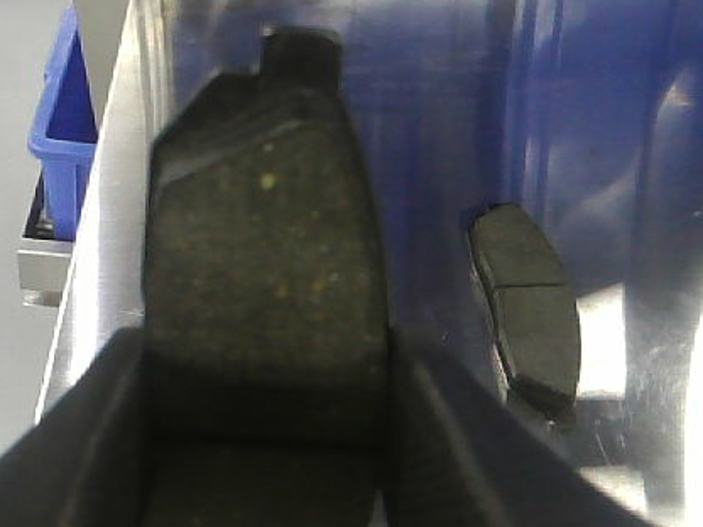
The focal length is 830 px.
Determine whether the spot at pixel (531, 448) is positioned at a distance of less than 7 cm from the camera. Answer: no
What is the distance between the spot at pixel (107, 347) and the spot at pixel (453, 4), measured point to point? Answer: The distance separating the spot at pixel (107, 347) and the spot at pixel (453, 4) is roughly 45.8 cm.
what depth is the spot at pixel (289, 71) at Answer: The spot at pixel (289, 71) sits 10.4 cm from the camera.
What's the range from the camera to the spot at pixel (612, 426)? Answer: The spot at pixel (612, 426) appears at a camera distance of 35.0 cm.
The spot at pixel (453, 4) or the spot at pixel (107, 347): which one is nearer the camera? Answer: Between the spot at pixel (453, 4) and the spot at pixel (107, 347), the one more in the foreground is the spot at pixel (107, 347).
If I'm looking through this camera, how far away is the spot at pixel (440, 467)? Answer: The spot at pixel (440, 467) sits 9.0 cm from the camera.
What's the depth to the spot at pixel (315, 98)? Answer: The spot at pixel (315, 98) has a depth from the camera of 10.3 cm.
